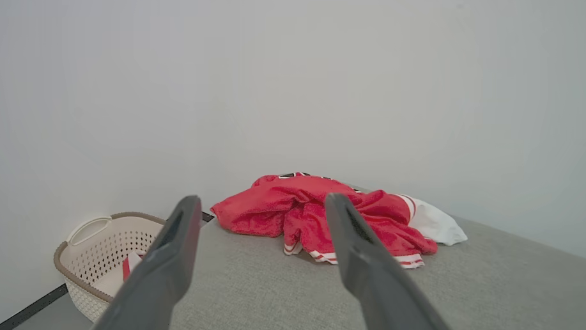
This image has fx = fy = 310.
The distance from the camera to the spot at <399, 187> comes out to 73.8 cm.
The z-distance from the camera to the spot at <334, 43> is 67.8 cm.
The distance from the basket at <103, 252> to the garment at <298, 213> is 55.7 cm.
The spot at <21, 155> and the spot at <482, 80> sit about 86.6 cm from each other.
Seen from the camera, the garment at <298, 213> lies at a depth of 40.5 cm.
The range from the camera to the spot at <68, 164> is 60.0 cm.
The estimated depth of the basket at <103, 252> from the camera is 70.0 cm.
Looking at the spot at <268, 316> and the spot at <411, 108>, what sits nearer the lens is the spot at <268, 316>.
